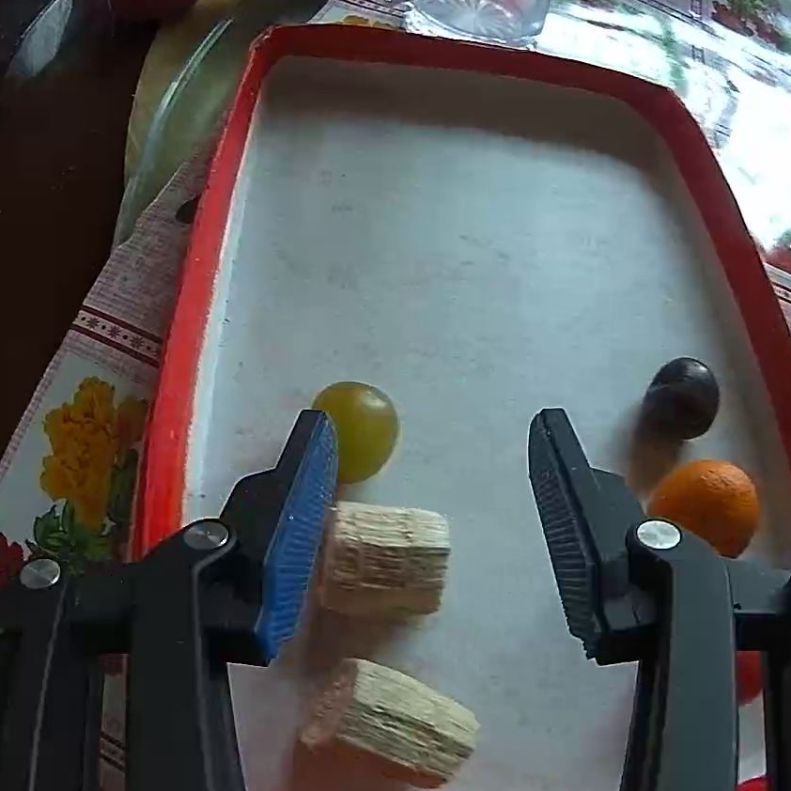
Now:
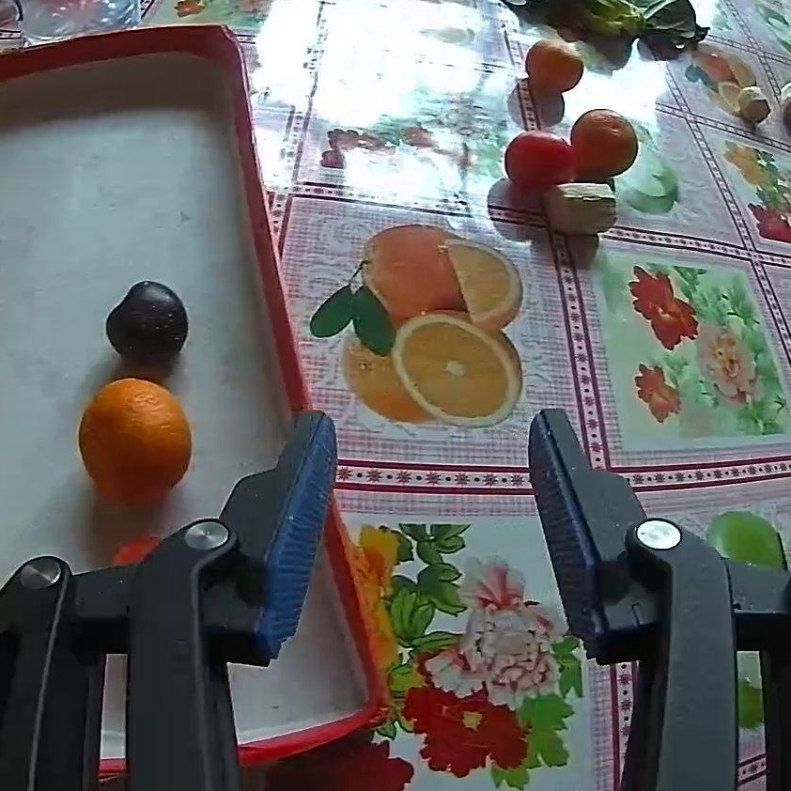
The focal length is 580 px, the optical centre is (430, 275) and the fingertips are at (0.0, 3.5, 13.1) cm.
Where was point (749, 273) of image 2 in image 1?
out of view
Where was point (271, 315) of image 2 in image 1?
[778, 406]
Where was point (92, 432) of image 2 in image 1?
[695, 513]
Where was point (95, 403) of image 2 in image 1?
[680, 480]
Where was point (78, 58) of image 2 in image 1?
[508, 70]
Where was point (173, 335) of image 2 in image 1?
[712, 415]
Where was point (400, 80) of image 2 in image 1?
[780, 179]
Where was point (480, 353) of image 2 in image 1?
out of view
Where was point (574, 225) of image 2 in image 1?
out of view
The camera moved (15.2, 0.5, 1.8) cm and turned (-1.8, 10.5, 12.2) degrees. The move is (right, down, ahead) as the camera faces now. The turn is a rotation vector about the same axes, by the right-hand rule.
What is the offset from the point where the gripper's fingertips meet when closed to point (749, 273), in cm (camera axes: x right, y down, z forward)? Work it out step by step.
In image 1: out of view, so can't triangulate
Estimated depth ~ 27.7 cm
Right of the camera ~ 17.1 cm
Down from the camera ~ -0.1 cm
From the fingertips = (right, down, depth) - fingertips = (17.1, -0.1, 27.7) - (0.0, 3.5, 13.1) = (17.1, -3.6, 14.6) cm
Between the fingers? no
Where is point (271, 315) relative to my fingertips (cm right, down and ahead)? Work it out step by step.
In image 1: (778, 406)
Lens distortion: too large to triangulate
Estimated depth ~ 18.7 cm
Right of the camera ~ -5.3 cm
Down from the camera ~ 1.3 cm
From the fingertips = (right, down, depth) - fingertips = (-5.3, 1.3, 18.7) - (0.0, 3.5, 13.1) = (-5.3, -2.2, 5.6) cm
Between the fingers? no
